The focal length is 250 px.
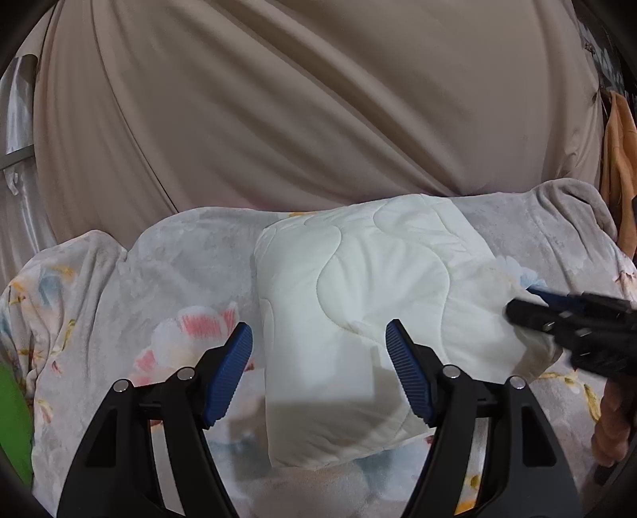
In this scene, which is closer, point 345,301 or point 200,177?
point 345,301

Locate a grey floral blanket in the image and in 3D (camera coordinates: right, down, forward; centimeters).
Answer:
(159, 279), at (-27.2, 3.1, 36.3)

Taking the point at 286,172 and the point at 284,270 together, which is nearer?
the point at 284,270

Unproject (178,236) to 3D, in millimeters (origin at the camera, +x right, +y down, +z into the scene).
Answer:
(-259, -47, 406)

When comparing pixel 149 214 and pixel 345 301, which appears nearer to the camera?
pixel 345 301

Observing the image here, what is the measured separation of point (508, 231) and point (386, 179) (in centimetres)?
28.1

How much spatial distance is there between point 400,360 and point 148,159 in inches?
21.11

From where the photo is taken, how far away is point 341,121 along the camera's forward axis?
1.225ft

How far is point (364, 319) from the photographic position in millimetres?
164

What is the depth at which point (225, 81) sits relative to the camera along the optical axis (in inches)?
12.12

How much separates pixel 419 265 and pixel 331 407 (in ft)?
0.41

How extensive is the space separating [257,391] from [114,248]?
20.26 inches

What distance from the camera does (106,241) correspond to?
1.433ft

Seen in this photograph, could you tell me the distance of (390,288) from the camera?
178mm

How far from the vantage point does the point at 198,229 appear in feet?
1.36

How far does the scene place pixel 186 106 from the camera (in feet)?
1.08

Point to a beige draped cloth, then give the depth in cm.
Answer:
[279, 120], 36.6 cm

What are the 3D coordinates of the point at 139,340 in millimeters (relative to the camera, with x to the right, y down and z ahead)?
(-270, 119, 289)

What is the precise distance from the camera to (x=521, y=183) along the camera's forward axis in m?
0.48
